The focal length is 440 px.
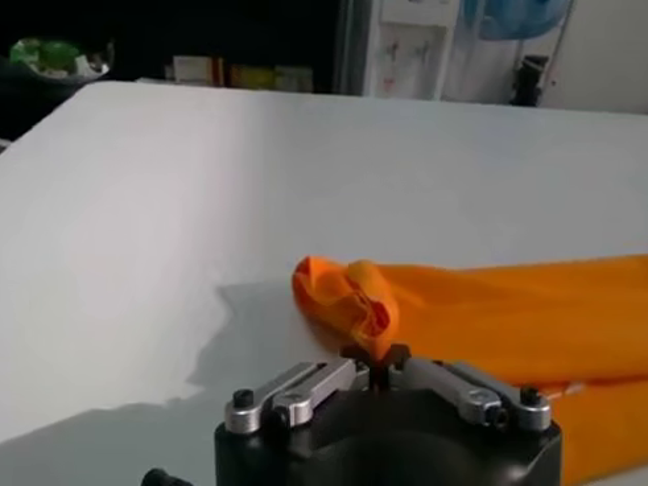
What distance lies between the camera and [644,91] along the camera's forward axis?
2032 mm

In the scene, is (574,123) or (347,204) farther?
(574,123)

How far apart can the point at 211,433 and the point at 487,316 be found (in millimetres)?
171

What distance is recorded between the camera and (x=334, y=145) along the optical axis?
469mm

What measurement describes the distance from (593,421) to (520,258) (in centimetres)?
12.7

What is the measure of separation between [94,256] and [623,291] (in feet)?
1.156

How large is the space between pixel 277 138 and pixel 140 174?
0.493 feet

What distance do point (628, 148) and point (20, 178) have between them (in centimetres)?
66.9

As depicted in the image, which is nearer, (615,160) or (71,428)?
(71,428)

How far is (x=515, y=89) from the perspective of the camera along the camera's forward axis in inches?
75.04

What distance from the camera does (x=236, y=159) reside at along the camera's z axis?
1.399 feet

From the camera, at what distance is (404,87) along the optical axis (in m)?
1.566

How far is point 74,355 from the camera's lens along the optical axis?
8.87 inches

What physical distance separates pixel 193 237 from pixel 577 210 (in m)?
0.337

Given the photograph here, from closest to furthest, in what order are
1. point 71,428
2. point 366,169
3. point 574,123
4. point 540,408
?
point 540,408, point 71,428, point 366,169, point 574,123

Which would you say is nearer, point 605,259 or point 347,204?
point 605,259

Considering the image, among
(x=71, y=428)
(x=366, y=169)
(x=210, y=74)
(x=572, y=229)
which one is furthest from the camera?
(x=210, y=74)

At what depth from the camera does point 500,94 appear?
1.972 meters

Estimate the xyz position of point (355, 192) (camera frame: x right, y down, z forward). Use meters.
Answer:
(0.029, -0.045, 0.387)

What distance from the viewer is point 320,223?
1.121 feet

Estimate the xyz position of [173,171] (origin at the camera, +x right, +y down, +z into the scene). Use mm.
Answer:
(-134, -64, 397)

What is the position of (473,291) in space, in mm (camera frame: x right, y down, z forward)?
(96, 31, 273)

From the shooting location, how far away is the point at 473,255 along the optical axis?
319mm
